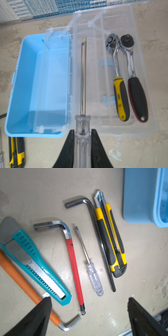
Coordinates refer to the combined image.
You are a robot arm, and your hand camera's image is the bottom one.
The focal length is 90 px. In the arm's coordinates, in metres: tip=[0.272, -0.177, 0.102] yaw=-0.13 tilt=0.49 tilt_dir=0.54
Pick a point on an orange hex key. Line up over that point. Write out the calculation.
Orange hex key: at (18, 275)
Spot straight below the gripper: (69, 270)
Gap right in the image ≈ -0.076 m
Gap up in the image ≈ 0.007 m, after correcting for the viewing angle (in raw pixels, the point is below the landing spot)
Image right, in the arm's axes = (cos(yaw), sin(yaw)) = (cos(-0.13), sin(-0.13)) = (0.992, -0.130)
Image up, in the arm's axes = (-sin(yaw), cos(yaw)) = (0.130, 0.992)
Move = gap right × image right + gap up × image up = -0.076 × (0.992, -0.130) + 0.007 × (0.130, 0.992) = (-0.074, 0.017) m
New position = tip + move = (0.272, -0.177) + (-0.074, 0.017) = (0.198, -0.160) m
Length of the move = √((-0.074)² + 0.017²) = 0.076 m
Lined up to begin with (within 0.02 m)? 0.076 ≥ 0.02, so no
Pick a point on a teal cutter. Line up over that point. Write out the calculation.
Teal cutter: at (34, 261)
Spot straight below the gripper: (69, 270)
Gap right in the image ≈ -0.053 m
Gap up in the image ≈ 0.026 m
Image right, in the arm's axes = (cos(yaw), sin(yaw)) = (cos(-0.13), sin(-0.13)) = (0.992, -0.130)
Image up, in the arm's axes = (-sin(yaw), cos(yaw)) = (0.130, 0.992)
Move = gap right × image right + gap up × image up = -0.053 × (0.992, -0.130) + 0.026 × (0.130, 0.992) = (-0.049, 0.033) m
New position = tip + move = (0.272, -0.177) + (-0.049, 0.033) = (0.223, -0.144) m
Length of the move = √((-0.049)² + 0.033²) = 0.059 m
Lined up to begin with (within 0.02 m)? 0.059 ≥ 0.02, so no
